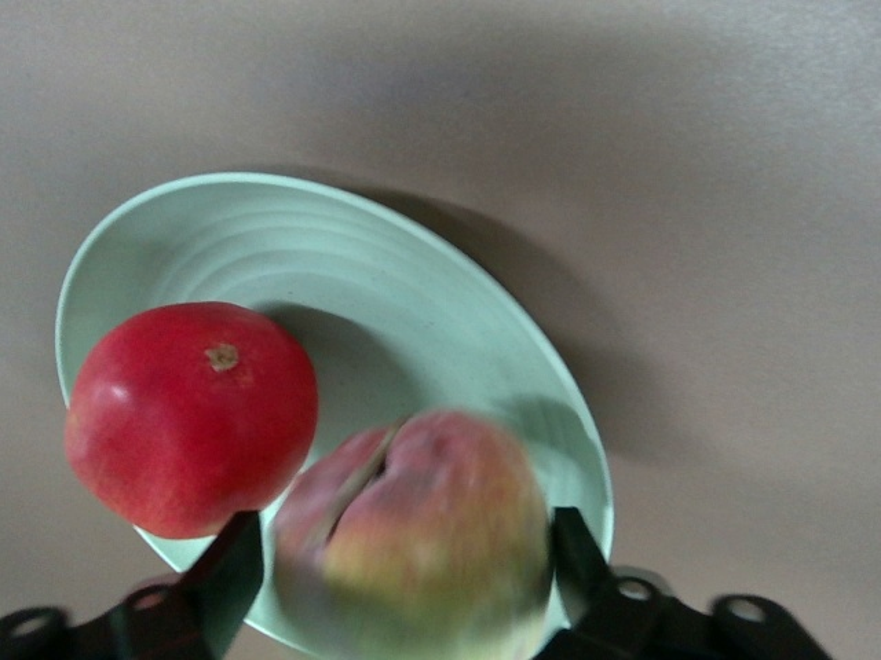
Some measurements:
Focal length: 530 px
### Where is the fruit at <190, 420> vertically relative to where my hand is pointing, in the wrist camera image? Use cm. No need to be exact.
up 4 centimeters

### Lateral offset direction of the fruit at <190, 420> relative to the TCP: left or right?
left

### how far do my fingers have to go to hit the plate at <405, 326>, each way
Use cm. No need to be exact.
left 0 centimeters, up 6 centimeters, forward 3 centimeters

